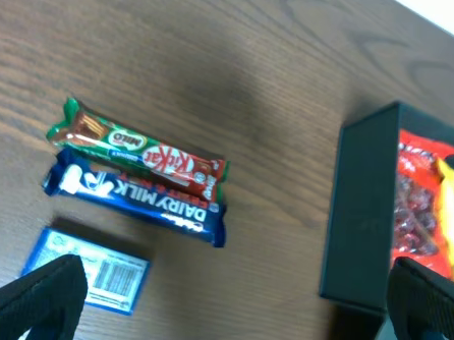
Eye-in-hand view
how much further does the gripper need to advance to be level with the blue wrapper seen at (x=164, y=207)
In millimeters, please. 142 mm
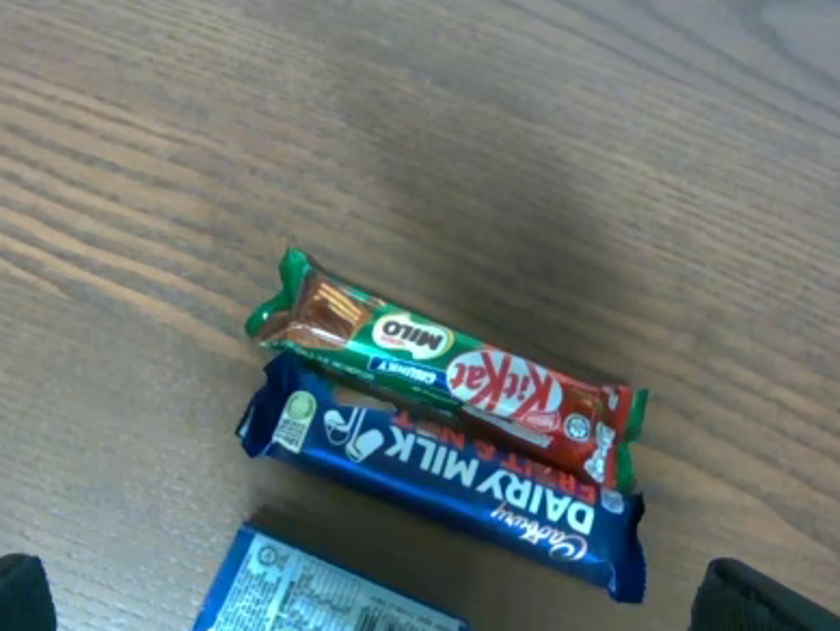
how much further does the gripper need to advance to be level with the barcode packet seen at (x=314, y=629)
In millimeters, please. 76 mm
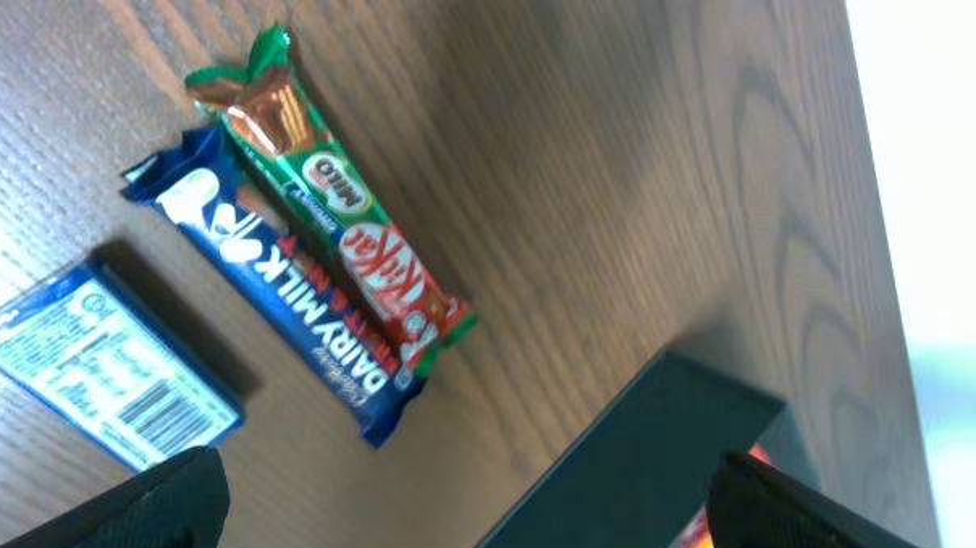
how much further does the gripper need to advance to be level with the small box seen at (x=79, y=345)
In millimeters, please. 67 mm
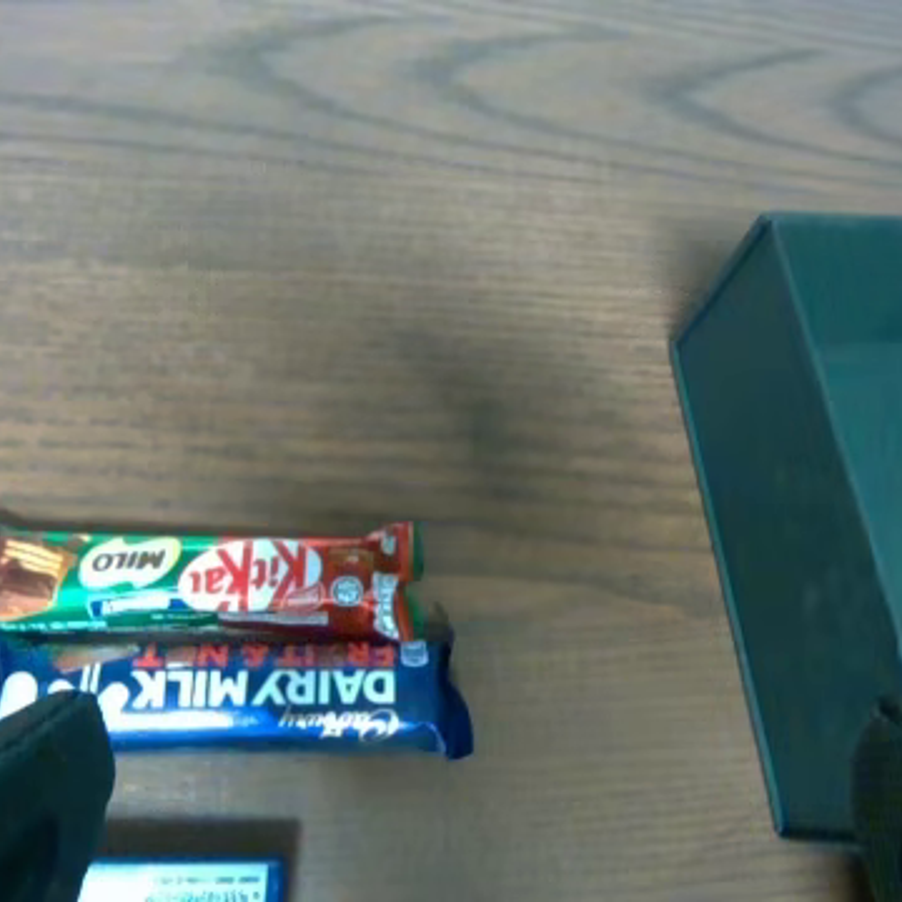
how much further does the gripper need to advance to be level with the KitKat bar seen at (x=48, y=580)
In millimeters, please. 120 mm
